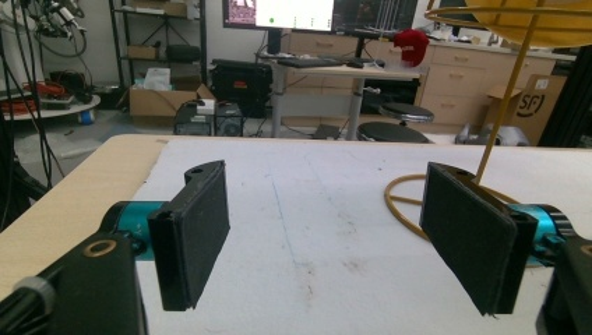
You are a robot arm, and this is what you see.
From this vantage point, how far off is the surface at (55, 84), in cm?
About 211.6 centimetres from the camera.

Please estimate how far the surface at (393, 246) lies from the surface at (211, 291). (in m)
It comes to 0.144 metres.

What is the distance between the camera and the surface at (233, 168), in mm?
Approximately 353 millimetres.

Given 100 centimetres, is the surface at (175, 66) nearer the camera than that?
No

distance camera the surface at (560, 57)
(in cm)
Estimated at 245.2 centimetres.

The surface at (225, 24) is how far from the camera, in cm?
Estimated at 157.6 centimetres.

